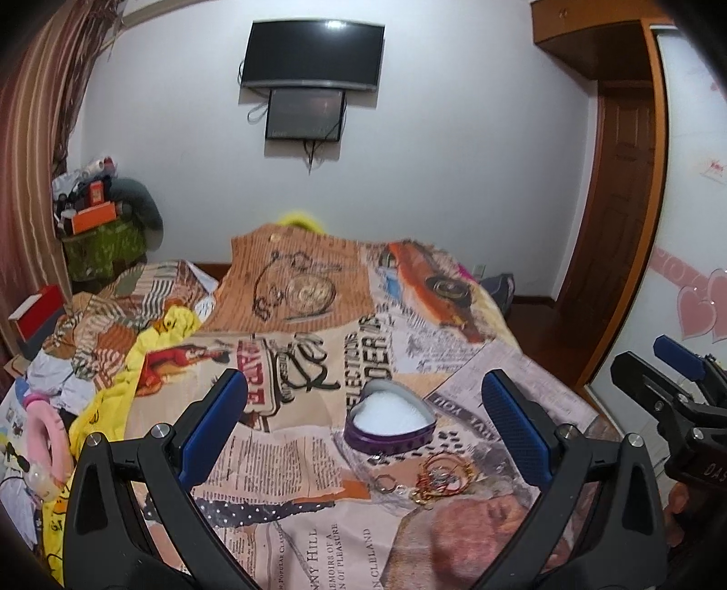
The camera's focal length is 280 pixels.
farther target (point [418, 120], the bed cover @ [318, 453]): point [418, 120]
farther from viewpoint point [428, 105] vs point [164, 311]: point [428, 105]
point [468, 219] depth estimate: 166 cm
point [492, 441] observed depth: 28 cm
